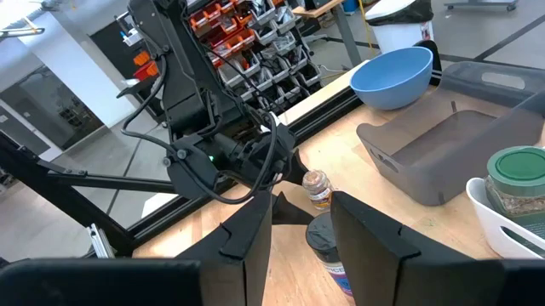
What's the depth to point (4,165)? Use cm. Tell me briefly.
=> In this image, the depth of point (4,165) is roughly 46.1cm.
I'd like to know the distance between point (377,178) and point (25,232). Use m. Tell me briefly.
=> From point (377,178) to point (25,232) it is 4.554m.
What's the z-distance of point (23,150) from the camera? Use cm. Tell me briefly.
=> The depth of point (23,150) is 47.2cm.
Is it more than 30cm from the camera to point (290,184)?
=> Yep
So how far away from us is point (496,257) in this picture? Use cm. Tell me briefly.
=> Point (496,257) is at a depth of 26.4cm.
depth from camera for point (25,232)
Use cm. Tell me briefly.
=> In this image, the depth of point (25,232) is roughly 342.7cm.
